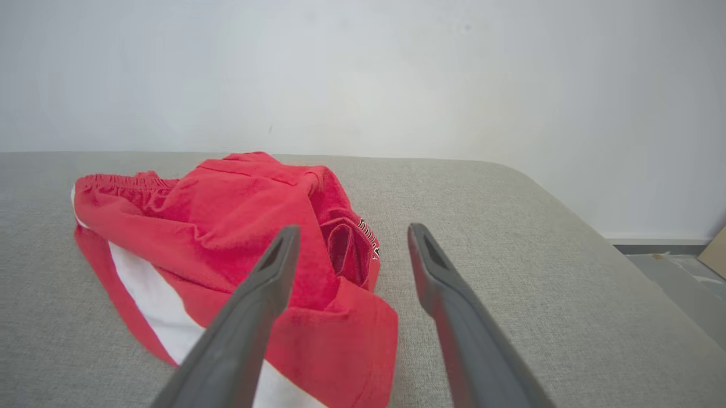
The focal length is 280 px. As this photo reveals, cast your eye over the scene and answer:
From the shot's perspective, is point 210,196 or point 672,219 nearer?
point 210,196

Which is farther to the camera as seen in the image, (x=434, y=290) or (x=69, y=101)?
(x=69, y=101)

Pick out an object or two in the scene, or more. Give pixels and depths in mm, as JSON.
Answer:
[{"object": "floor", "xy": [675, 278], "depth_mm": 695}, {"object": "garment", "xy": [227, 226], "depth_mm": 194}]

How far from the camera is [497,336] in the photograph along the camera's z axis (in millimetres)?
67

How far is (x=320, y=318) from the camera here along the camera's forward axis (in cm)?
14.4

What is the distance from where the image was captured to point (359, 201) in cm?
32.1

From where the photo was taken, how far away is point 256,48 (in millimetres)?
513

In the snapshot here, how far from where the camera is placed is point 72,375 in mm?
154

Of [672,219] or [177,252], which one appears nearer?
[177,252]

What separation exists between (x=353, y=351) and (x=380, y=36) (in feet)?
1.81

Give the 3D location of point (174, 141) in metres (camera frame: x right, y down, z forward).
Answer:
(-0.412, -0.183, 0.596)

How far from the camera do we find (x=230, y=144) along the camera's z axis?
1.983 ft

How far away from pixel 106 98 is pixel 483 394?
793mm

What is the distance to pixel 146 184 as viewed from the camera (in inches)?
9.78

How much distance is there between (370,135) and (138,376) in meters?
0.55

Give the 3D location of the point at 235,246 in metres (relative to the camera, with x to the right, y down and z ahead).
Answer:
(-0.083, 0.013, 0.181)

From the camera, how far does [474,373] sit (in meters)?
0.06

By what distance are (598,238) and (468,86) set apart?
1.277 feet
